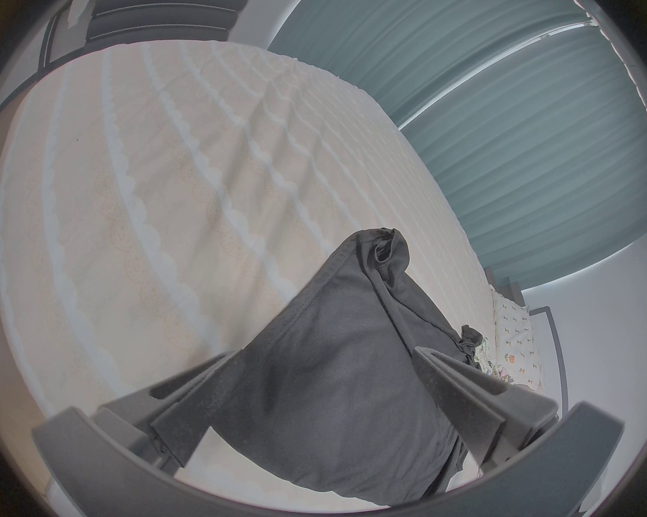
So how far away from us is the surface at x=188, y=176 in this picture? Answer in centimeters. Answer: 13.9cm
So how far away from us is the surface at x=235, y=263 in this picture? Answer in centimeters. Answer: 14.4cm
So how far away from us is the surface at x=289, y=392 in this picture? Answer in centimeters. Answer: 12.8cm
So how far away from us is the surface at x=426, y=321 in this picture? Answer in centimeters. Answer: 29.5cm
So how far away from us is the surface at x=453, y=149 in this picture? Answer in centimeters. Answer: 103.1cm
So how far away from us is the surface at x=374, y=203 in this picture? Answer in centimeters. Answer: 32.7cm
